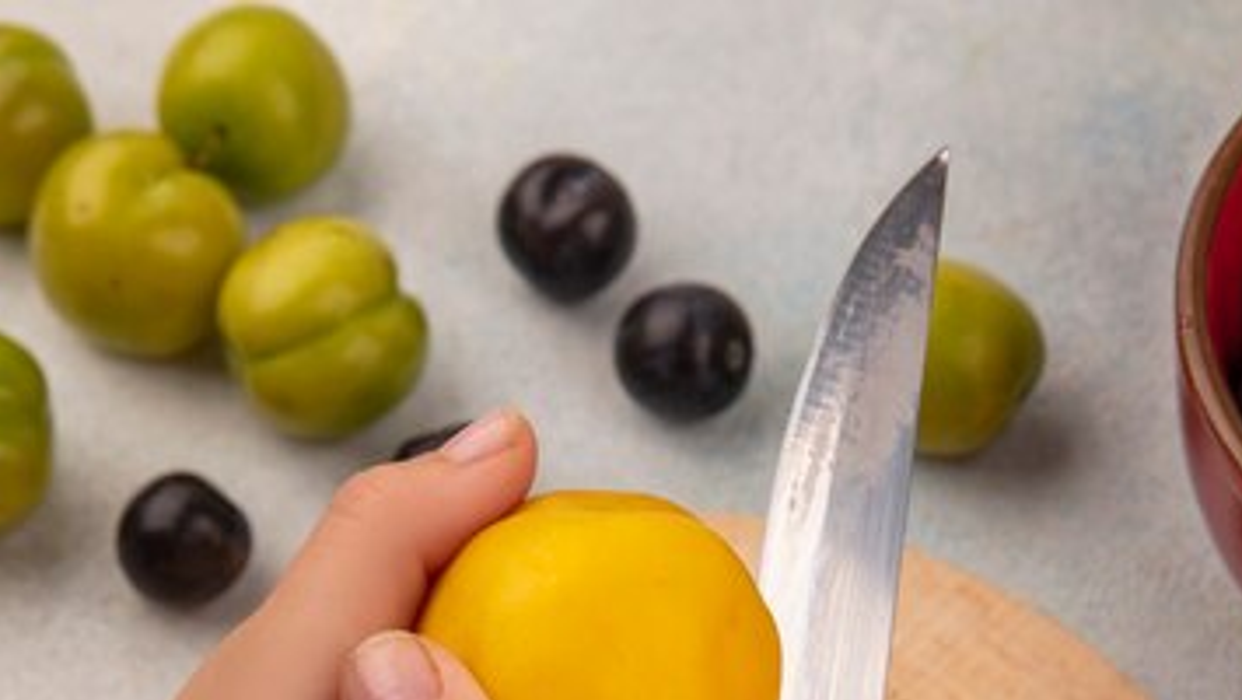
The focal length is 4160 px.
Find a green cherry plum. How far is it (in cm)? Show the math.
Position in the image: (134, 243)
Endpoints: (92, 138), (176, 351)
Size in the image = √((176 - 92)² + (351 - 138)²) = 229 px
Real size ≈ 4.4 cm
Depth = focal length × real size / size in the image = 4160 × 4.4 / 229 = 79.9 cm
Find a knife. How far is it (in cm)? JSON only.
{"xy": [837, 551], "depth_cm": 65.1}
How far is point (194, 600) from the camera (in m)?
0.779
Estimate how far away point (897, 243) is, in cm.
66.1
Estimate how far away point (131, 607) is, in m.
0.791
